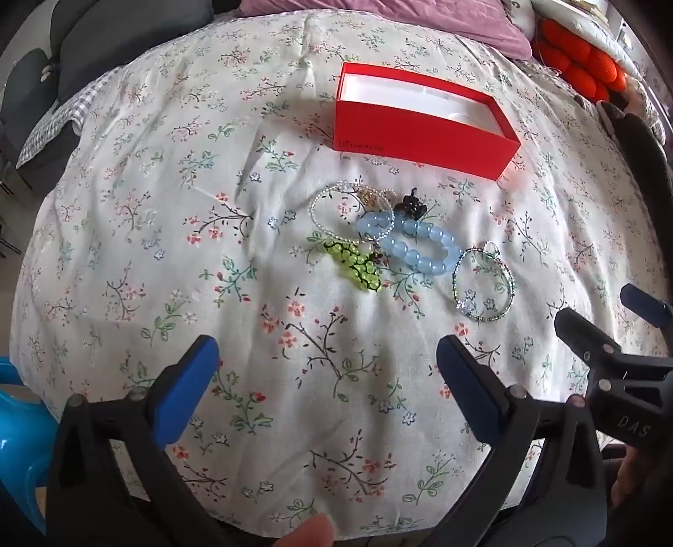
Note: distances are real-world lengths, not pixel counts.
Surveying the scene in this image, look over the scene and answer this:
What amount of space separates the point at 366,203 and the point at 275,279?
95 millimetres

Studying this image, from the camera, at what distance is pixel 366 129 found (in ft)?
0.663

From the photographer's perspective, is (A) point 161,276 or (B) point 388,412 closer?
(B) point 388,412

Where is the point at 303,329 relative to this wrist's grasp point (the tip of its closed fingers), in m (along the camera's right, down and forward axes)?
(-0.013, 0.006, 0.030)

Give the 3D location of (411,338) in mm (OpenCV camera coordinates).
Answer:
(56, 48, 158)

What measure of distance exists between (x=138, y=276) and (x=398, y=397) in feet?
0.687

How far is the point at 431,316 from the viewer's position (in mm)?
165

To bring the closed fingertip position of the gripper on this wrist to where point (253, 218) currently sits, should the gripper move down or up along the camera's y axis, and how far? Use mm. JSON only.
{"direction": "up", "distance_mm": 71}

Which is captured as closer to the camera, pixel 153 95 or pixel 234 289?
pixel 234 289

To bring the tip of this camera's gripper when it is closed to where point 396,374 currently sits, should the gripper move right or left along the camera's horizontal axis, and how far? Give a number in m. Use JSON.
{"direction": "right", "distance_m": 0.045}

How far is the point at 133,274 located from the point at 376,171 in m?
0.225

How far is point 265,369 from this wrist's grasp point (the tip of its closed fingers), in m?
0.051

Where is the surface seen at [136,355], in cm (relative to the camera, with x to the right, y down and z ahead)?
(-13.7, 6.5, 14.2)

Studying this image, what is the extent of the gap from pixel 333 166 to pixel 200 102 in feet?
0.726

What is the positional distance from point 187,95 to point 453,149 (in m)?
0.352

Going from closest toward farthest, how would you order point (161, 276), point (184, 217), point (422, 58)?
point (161, 276), point (184, 217), point (422, 58)

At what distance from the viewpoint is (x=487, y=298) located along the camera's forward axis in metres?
0.171

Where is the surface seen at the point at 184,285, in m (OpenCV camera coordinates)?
(-0.102, 0.014, 0.167)

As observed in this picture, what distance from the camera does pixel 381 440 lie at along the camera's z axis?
13.0 centimetres

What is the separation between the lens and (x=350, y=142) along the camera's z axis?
0.219 m

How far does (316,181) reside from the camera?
8.21 inches

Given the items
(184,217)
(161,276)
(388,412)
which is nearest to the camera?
(388,412)

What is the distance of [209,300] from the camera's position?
0.166 meters

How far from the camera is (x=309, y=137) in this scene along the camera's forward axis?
23.1cm

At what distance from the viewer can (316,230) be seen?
193mm

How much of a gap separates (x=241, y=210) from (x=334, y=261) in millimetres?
84
